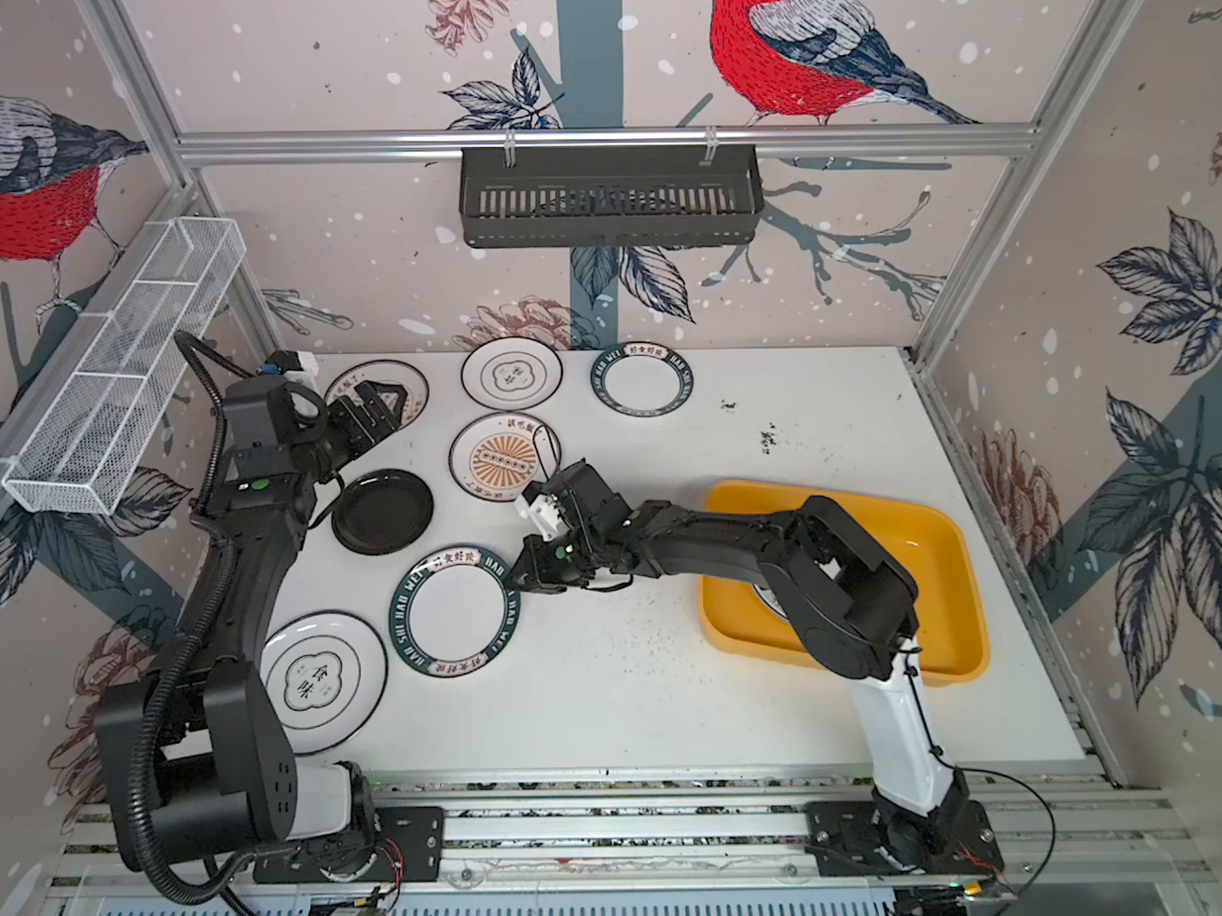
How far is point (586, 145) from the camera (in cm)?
97.1
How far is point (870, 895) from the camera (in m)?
0.714
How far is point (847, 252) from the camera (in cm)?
111.4
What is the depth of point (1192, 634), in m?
0.724
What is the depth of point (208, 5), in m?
0.816
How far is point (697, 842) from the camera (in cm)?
75.6
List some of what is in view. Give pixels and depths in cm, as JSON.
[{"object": "dark green rim plate back", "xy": [640, 379], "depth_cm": 118.9}, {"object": "small black plate", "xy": [379, 513], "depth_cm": 100.3}]
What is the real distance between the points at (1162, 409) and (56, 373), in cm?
119.9
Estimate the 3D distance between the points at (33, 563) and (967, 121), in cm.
128.4
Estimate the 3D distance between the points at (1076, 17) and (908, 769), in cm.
90.3
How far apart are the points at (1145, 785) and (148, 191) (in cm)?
146.0
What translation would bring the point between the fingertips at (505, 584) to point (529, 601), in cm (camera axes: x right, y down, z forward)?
3.2, 2.8, 1.7
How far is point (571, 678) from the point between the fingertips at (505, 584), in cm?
15.0
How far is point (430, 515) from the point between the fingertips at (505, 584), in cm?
16.5
